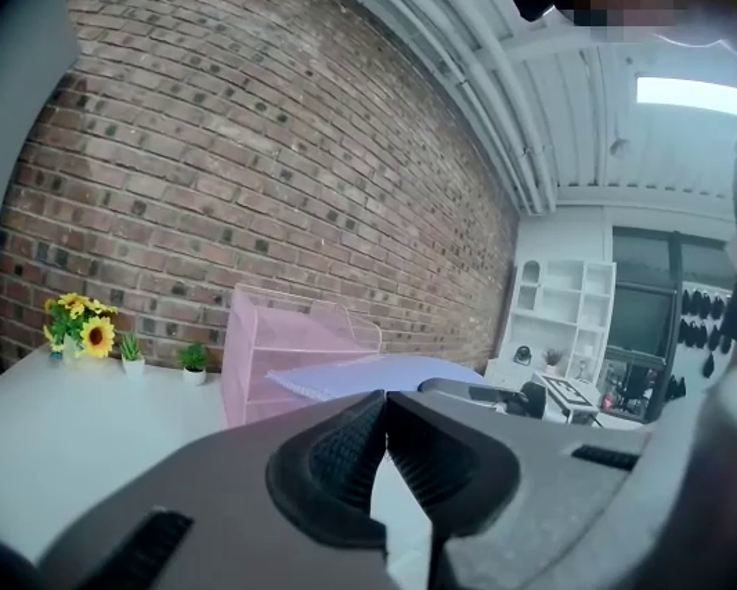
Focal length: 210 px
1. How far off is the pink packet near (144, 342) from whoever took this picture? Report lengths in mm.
I can't answer that: there isn't a pink packet in the photo.
2. Is it more than 600 mm from the camera to pixel (472, 177)? (yes/no)
Yes
